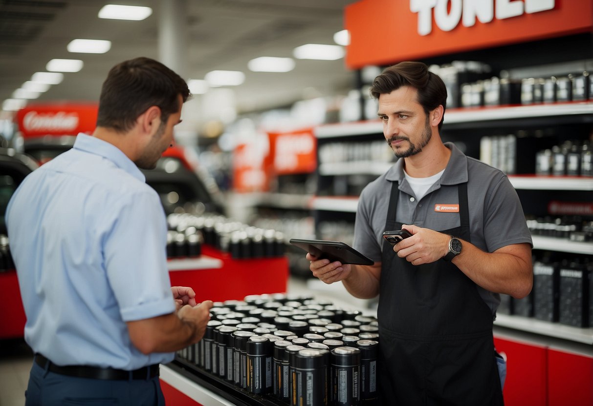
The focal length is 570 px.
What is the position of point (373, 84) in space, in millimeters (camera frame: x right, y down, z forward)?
(299, -464, 2225)

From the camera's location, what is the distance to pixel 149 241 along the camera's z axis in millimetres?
1417

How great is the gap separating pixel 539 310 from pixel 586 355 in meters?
0.46

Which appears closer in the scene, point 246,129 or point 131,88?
point 131,88

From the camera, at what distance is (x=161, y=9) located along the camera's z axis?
7449 millimetres

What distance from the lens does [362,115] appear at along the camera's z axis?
205 inches

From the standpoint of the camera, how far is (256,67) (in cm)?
1222

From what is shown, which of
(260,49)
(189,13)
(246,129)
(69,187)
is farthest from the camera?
(246,129)

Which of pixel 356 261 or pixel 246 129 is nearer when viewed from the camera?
pixel 356 261

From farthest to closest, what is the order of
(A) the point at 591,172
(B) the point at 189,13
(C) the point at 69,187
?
(B) the point at 189,13 → (A) the point at 591,172 → (C) the point at 69,187

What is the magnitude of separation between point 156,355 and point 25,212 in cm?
54

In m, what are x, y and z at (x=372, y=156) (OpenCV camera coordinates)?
(0.77, -0.46, 5.73)

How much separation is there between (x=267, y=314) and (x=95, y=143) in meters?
1.24

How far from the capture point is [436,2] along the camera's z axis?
4398 millimetres

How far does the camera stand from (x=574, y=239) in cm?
346

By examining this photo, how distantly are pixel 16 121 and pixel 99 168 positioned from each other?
949 cm

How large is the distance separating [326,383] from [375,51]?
3.79 meters

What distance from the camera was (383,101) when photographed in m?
2.17

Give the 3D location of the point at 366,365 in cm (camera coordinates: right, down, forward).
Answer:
(25, 58, 202)

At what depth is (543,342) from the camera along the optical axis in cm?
350

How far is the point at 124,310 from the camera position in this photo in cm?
141

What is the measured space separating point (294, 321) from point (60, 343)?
1.10 meters

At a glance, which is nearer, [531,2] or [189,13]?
[531,2]
